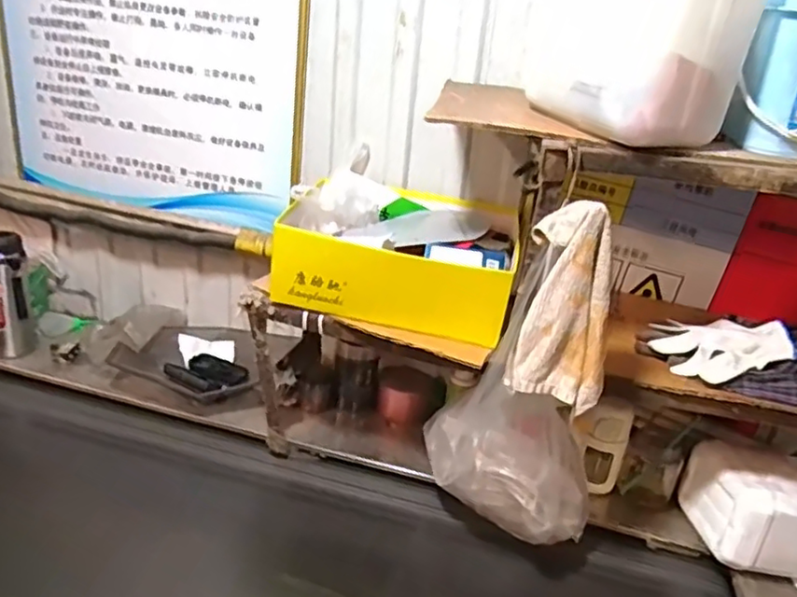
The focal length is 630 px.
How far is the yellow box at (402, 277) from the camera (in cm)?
95.9
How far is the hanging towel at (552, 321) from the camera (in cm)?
72.5
